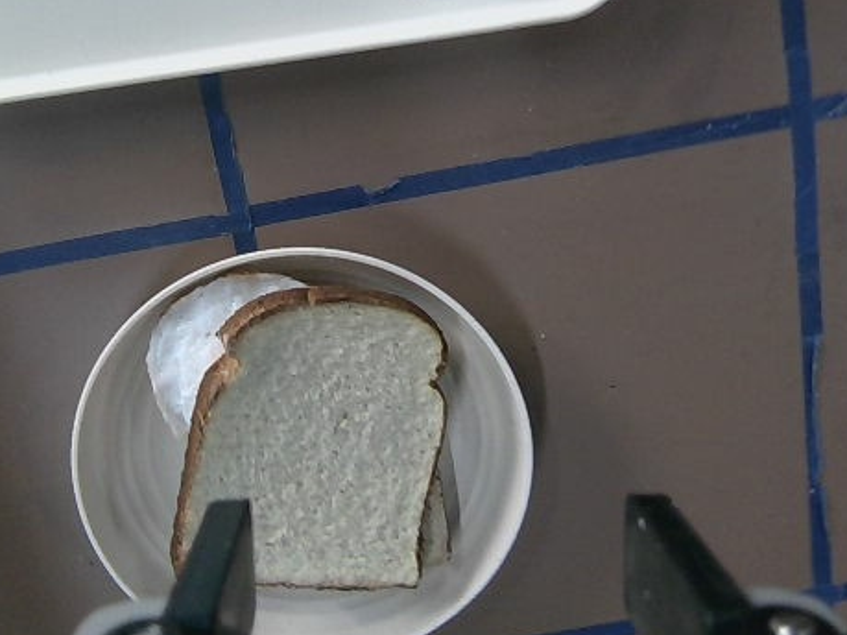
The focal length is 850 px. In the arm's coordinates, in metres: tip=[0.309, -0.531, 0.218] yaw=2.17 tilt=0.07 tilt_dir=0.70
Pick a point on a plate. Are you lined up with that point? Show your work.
Plate: pixel (124, 453)
Spot straight below the gripper: (400, 297)
Gap right in the image ≈ -0.124 m
Gap up in the image ≈ -0.079 m
Image right, in the arm's axes = (cos(yaw), sin(yaw)) = (cos(2.17), sin(2.17)) = (-0.564, 0.826)
Image up, in the arm's axes = (-sin(yaw), cos(yaw)) = (-0.826, -0.564)
Move = gap right × image right + gap up × image up = -0.124 × (-0.564, 0.826) + (-0.079) × (-0.826, -0.564) = (0.135, -0.058) m
New position = tip + move = (0.309, -0.531) + (0.135, -0.058) = (0.444, -0.589) m
Length of the move = √(0.135² + (-0.058)²) = 0.147 m
Lined up (within 0.02 m)? 0.147 ≥ 0.02, so no
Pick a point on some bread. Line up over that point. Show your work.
Bread: pixel (322, 410)
Spot straight below the gripper: (400, 297)
Gap right in the image ≈ -0.033 m
Gap up in the image ≈ -0.047 m
Image right, in the arm's axes = (cos(yaw), sin(yaw)) = (cos(2.17), sin(2.17)) = (-0.564, 0.826)
Image up, in the arm's axes = (-sin(yaw), cos(yaw)) = (-0.826, -0.564)
Move = gap right × image right + gap up × image up = -0.033 × (-0.564, 0.826) + (-0.047) × (-0.826, -0.564) = (0.057, -0.001) m
New position = tip + move = (0.309, -0.531) + (0.057, -0.001) = (0.366, -0.532) m
Length of the move = √(0.057² + (-0.001)²) = 0.057 m
Lined up to begin with (within 0.02 m)? 0.057 ≥ 0.02, so no
